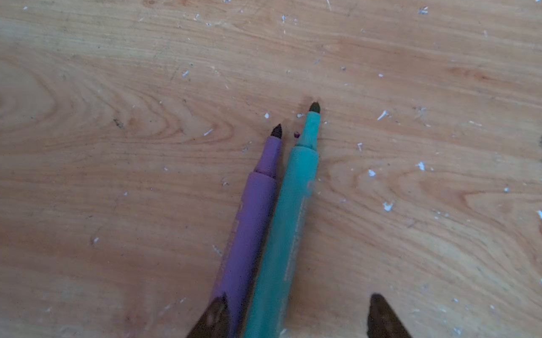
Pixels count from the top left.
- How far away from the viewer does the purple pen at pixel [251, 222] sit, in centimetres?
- 13.6cm
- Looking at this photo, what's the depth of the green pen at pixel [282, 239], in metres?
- 0.132m
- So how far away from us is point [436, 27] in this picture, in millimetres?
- 161mm
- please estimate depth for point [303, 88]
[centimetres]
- 16.0cm
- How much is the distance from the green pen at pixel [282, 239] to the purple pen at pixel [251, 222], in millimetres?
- 16mm
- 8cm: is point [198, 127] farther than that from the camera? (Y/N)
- Y
